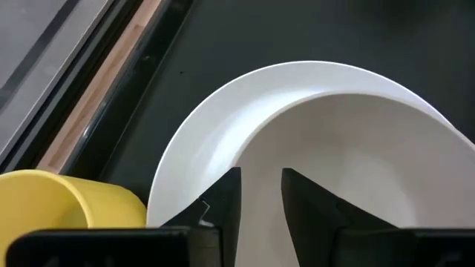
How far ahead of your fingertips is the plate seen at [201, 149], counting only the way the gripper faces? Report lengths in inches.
Around 3.1in to go.
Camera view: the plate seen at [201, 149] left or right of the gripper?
The plate seen at [201, 149]? left.
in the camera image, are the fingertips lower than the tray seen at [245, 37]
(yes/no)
Yes.
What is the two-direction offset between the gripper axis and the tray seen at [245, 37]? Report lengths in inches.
You'd move 0.2in left and 2.6in up.
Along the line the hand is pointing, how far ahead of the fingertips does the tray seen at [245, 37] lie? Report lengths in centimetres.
17.2cm in the pointing direction.
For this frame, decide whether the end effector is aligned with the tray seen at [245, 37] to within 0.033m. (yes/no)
No.
